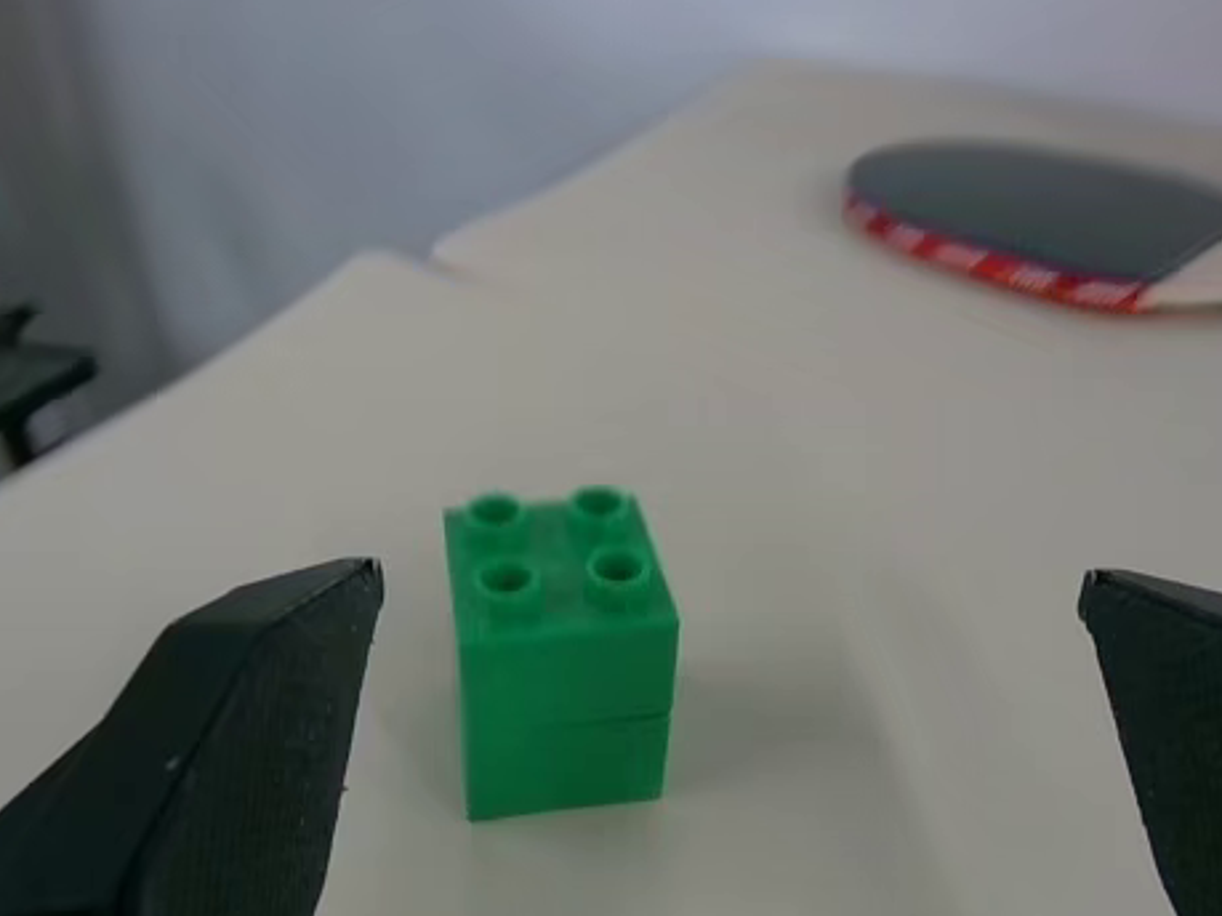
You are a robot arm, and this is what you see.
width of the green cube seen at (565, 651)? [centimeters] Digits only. 2.9
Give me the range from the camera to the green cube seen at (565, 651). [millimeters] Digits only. 138
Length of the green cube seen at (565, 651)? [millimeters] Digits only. 45
